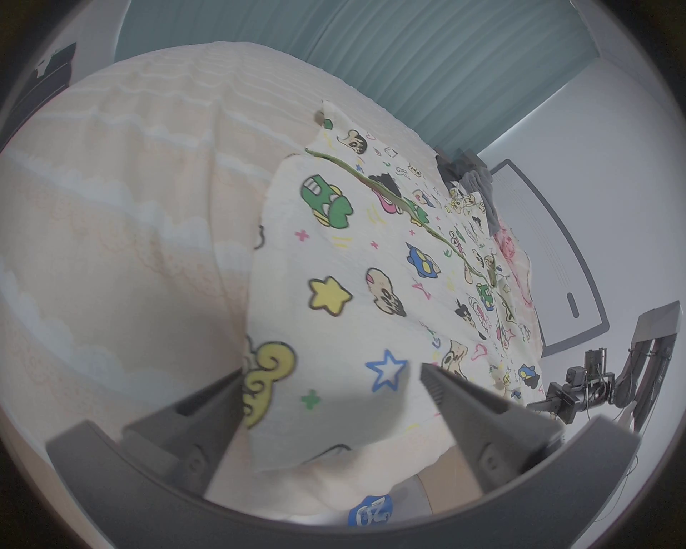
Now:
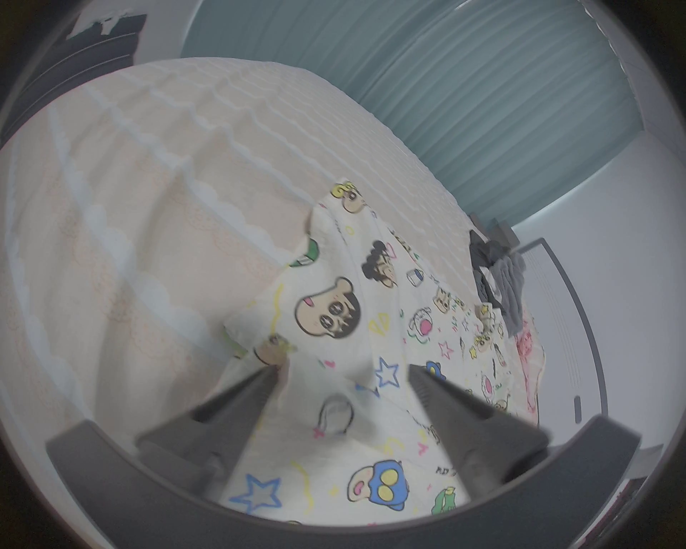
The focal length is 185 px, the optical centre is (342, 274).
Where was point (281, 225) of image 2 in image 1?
[297, 133]
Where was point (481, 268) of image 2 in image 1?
[452, 182]
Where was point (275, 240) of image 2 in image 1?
[298, 140]
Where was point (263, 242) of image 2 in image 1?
[291, 140]
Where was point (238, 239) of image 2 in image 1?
[275, 138]
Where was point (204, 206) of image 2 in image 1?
[244, 122]
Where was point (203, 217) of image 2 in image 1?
[247, 127]
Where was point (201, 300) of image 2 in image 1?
[267, 163]
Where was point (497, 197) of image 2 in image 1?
[458, 127]
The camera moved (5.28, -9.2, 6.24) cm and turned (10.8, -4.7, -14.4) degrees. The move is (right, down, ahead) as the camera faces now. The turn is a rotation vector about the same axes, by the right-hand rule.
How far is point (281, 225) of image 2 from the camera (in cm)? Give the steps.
In image 1: (297, 133)
Lens distortion: too large to triangulate
Estimated depth: about 14.9 cm
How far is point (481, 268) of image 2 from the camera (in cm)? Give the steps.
In image 1: (452, 182)
Lens distortion: too large to triangulate
Estimated depth: about 51.7 cm
